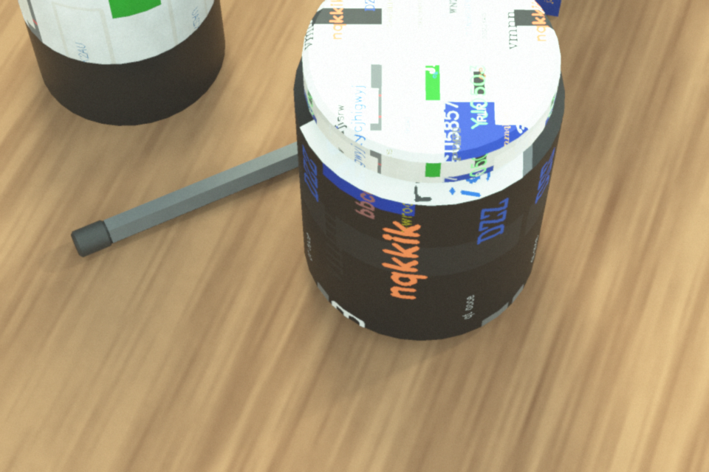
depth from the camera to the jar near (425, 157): Roughly 433 millimetres from the viewpoint.
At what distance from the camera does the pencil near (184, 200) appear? That's 552 millimetres.
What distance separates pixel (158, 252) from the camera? 552 millimetres from the camera.
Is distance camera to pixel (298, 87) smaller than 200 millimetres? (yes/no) No
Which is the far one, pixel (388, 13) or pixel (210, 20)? Pixel (210, 20) is further away.
